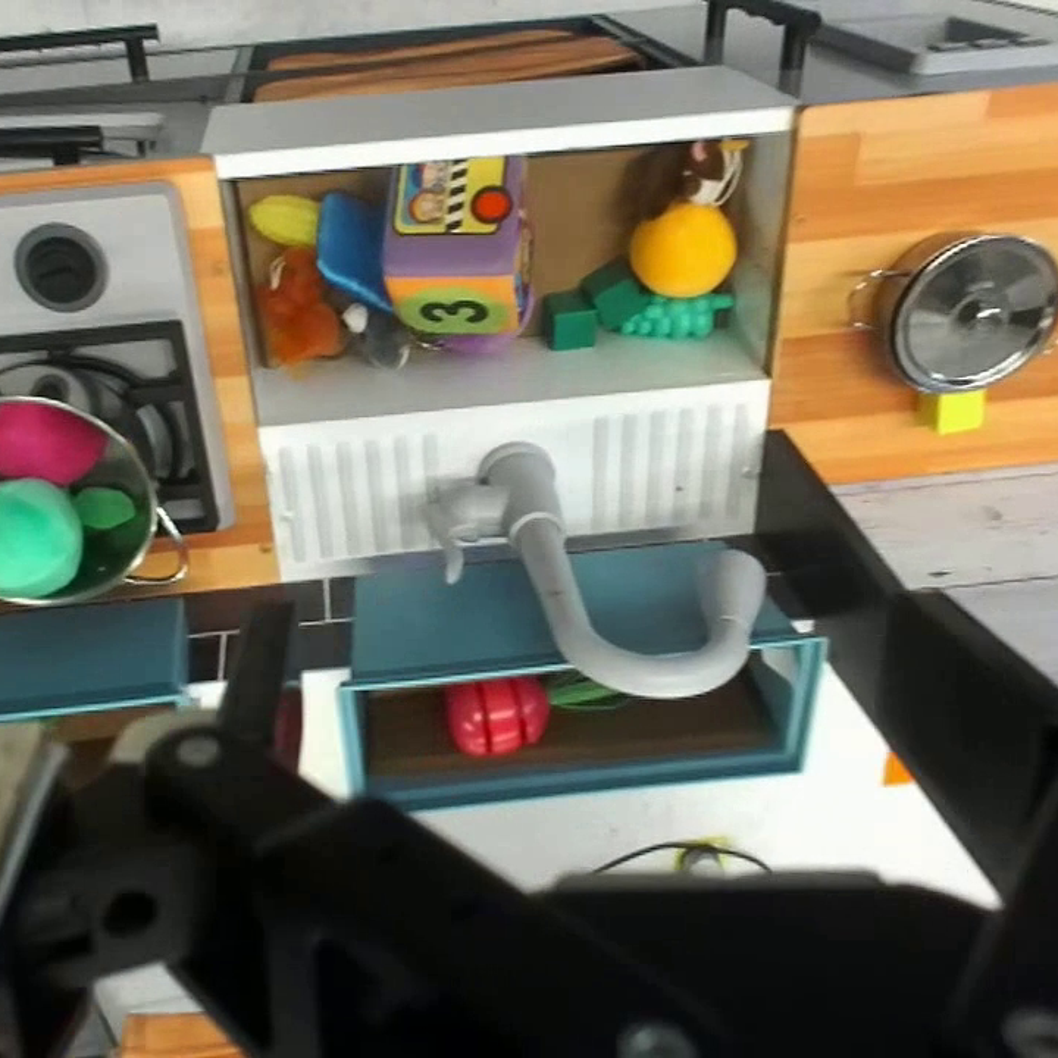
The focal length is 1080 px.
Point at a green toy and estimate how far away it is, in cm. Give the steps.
Location: (22, 537)
Edges: (21, 479), (21, 598)
Size in pixels = 598 − 479 = 119 px
Physical size ≈ 6.2 cm
Distance from the camera = focal length × physical size ÷ size in pixels = 1080 × 6.2 ÷ 119 = 56.3 cm
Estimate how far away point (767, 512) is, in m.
0.65
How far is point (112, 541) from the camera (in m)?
0.59
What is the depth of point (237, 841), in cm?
9.7
